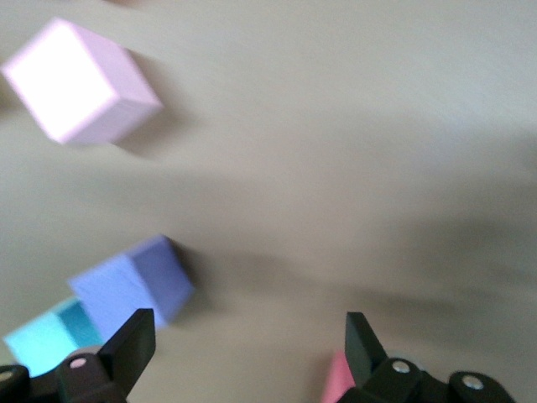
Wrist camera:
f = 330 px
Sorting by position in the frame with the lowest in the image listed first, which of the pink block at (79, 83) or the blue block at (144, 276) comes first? the blue block
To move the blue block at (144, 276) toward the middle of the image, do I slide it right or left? right
